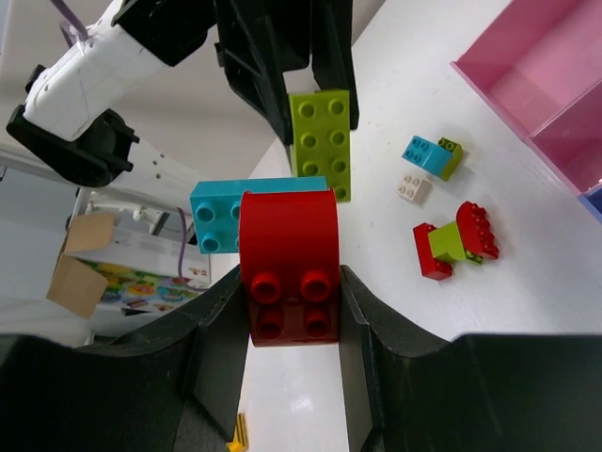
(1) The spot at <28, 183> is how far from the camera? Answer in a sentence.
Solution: From the lens, the spot at <28, 183> is about 2384 millimetres away.
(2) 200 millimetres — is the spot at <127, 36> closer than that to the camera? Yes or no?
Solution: No
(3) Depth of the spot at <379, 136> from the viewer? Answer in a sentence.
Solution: From where the picture was taken, the spot at <379, 136> is about 606 millimetres away.
